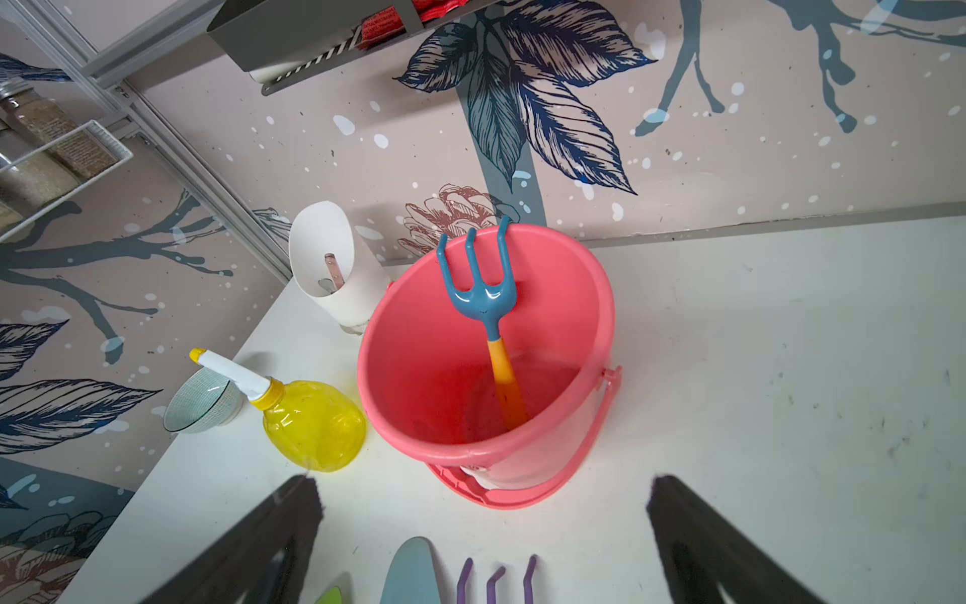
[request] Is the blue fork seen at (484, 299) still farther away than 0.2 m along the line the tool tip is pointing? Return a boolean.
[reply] true
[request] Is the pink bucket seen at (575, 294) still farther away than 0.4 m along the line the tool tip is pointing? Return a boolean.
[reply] false
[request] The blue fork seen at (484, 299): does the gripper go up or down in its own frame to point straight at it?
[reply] In the gripper frame, pointing straight at the blue fork seen at (484, 299) requires the gripper to move down.
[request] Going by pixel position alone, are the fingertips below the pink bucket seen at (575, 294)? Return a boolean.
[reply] True.
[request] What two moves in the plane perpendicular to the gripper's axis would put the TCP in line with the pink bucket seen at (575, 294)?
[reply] The gripper should go 3.2 in right and 1.9 in down.
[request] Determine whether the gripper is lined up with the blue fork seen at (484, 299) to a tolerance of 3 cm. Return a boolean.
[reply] false
